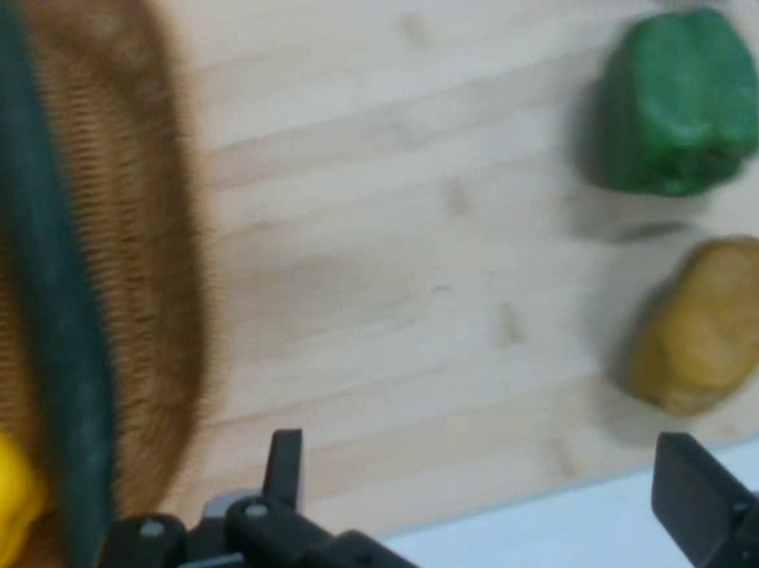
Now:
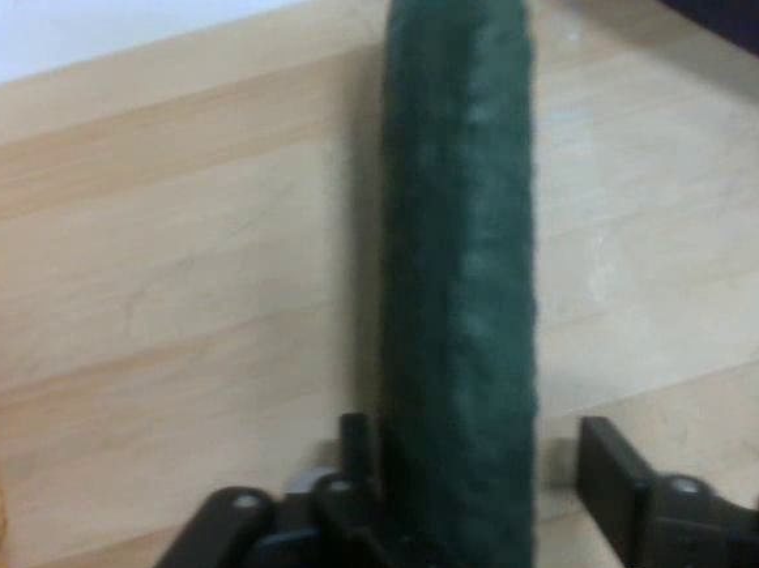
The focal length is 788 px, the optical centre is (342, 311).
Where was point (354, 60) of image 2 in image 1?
out of view
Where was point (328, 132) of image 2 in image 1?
out of view
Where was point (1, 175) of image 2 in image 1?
out of view
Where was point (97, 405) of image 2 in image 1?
[222, 79]
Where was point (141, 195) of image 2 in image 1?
out of view
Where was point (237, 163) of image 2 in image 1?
out of view
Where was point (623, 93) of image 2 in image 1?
out of view
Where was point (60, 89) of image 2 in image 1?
out of view
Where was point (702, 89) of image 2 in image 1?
out of view
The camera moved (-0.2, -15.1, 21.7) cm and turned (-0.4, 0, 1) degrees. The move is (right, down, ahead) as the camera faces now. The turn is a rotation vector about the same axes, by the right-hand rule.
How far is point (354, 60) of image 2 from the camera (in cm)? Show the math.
Same point in image 1: out of view, so can't triangulate
Depth by eye ~ 22.7 cm
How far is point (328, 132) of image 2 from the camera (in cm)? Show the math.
Same point in image 1: out of view, so can't triangulate
Depth by eye ~ 22.2 cm
